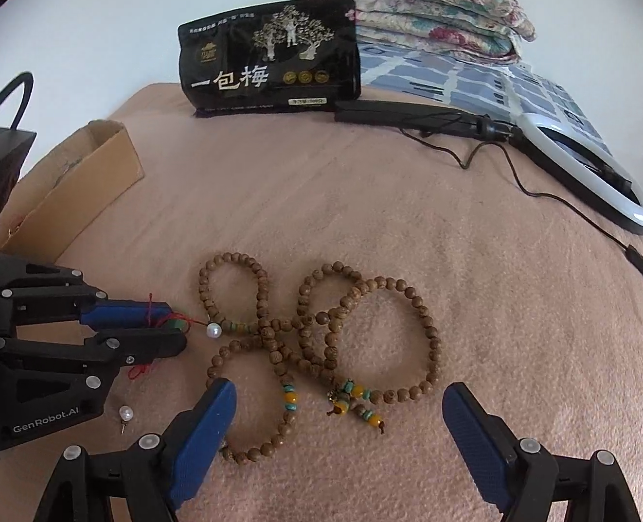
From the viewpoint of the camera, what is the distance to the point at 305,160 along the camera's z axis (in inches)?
10.42

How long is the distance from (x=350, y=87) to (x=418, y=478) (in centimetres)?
36.5

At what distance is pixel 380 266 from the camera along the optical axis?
0.594ft

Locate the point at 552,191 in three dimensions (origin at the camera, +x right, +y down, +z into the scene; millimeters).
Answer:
(238, -82, 240)

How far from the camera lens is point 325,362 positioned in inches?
5.34

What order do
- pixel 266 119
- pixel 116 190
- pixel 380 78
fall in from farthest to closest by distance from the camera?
pixel 380 78, pixel 266 119, pixel 116 190

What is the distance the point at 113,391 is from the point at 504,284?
254 millimetres

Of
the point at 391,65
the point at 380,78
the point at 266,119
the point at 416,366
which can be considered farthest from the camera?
the point at 391,65

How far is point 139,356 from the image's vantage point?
12.6cm

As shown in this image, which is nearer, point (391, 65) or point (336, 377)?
point (336, 377)

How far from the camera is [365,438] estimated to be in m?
0.118

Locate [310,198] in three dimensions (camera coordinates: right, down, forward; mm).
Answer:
(-9, -49, 227)

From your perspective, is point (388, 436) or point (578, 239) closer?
point (388, 436)

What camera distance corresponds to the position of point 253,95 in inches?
13.26

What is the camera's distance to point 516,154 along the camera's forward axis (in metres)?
0.285

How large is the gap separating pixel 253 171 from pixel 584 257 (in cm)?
30.3

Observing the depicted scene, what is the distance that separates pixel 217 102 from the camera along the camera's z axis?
0.351 meters

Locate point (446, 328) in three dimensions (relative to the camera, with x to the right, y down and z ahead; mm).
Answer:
(69, 36, 152)

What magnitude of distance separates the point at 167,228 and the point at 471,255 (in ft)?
0.747

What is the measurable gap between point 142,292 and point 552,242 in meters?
0.315

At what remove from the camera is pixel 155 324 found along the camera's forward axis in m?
0.157

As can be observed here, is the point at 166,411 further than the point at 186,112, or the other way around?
the point at 186,112

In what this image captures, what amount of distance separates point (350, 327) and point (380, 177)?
142 millimetres
